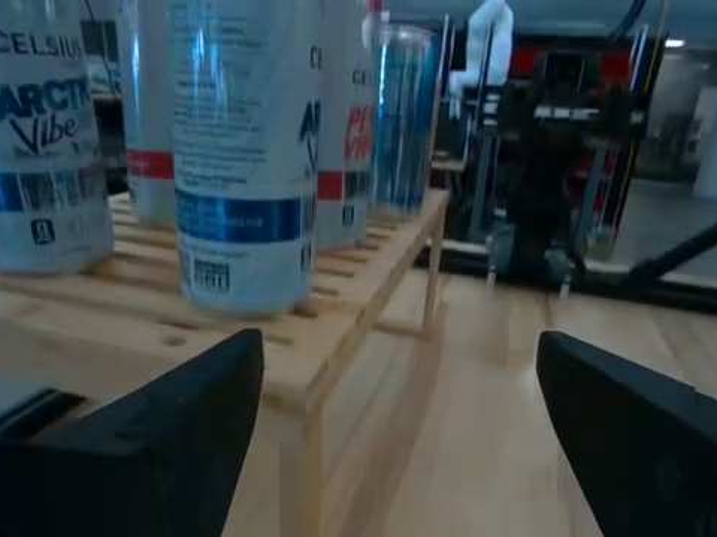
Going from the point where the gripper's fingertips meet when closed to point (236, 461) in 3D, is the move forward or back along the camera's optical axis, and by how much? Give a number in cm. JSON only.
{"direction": "back", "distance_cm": 2.0}

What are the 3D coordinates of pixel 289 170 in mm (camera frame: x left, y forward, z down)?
(26, 181, -36)

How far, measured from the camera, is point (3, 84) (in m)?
0.197

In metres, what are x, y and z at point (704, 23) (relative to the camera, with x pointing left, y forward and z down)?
(-3.113, 4.255, -2.211)

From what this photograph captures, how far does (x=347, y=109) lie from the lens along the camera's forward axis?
26.4cm

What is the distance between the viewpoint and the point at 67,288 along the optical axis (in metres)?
0.214

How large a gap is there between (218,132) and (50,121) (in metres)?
0.095

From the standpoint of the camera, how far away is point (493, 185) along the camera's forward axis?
10.086 feet

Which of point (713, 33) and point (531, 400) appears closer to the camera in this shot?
point (531, 400)

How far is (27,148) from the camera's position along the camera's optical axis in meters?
0.208

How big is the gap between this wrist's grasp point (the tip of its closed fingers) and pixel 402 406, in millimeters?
337

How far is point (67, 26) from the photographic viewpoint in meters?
0.207

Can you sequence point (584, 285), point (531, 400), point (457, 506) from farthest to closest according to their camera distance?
point (584, 285) > point (531, 400) > point (457, 506)

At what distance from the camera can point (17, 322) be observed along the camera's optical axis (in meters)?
0.184

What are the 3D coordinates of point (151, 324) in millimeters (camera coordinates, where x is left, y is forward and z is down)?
(81, 190, 22)

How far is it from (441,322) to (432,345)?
63 millimetres

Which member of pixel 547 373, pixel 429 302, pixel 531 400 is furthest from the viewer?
pixel 429 302

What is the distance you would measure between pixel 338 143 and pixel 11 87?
0.148 meters

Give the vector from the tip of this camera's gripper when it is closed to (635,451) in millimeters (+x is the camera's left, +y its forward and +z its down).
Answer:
(-31, -34, 9)

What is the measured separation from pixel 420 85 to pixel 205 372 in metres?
0.310

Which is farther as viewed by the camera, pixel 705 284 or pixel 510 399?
pixel 705 284

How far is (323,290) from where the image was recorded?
0.235m

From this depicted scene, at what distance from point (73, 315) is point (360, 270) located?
135 mm

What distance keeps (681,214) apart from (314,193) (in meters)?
5.817

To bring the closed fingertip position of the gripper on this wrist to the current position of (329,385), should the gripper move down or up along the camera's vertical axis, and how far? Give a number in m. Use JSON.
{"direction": "down", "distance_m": 0.024}

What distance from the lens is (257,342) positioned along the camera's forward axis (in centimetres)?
10.0

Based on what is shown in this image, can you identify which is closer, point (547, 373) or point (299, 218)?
point (547, 373)
